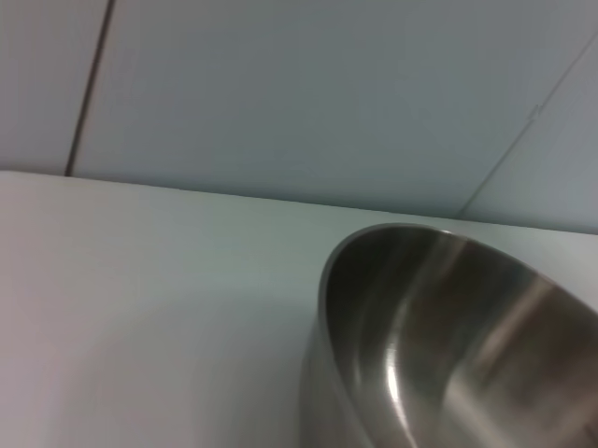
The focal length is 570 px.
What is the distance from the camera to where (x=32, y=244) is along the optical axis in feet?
1.021

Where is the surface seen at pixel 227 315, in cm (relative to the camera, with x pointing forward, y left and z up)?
(33.3, 3.8, -5.2)

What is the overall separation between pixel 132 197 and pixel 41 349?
0.459ft

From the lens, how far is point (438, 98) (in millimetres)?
473

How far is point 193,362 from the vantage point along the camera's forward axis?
0.295 m

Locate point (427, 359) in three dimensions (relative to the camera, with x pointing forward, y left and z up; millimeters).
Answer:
(342, -80, -80)

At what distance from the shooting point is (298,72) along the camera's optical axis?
15.78 inches

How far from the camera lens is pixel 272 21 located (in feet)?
1.205

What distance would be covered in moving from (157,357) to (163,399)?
0.024m

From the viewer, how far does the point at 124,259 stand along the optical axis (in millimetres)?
332

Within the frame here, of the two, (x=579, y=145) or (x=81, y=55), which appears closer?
(x=81, y=55)

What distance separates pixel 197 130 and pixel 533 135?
0.342 m

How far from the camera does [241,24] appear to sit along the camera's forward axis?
0.360 meters

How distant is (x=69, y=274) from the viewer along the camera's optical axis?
305mm

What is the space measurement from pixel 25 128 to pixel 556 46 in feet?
1.378

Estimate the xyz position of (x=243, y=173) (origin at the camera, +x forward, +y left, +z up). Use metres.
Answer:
(0.442, 0.038, 0.041)

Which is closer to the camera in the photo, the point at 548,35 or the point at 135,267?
the point at 135,267

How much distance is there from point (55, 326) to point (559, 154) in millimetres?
520

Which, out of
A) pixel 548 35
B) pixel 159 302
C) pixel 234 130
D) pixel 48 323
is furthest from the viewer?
pixel 548 35

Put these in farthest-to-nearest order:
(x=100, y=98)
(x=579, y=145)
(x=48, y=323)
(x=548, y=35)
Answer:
(x=579, y=145) → (x=548, y=35) → (x=100, y=98) → (x=48, y=323)

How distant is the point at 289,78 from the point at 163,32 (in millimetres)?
96

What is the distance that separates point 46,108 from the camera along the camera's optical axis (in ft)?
1.121
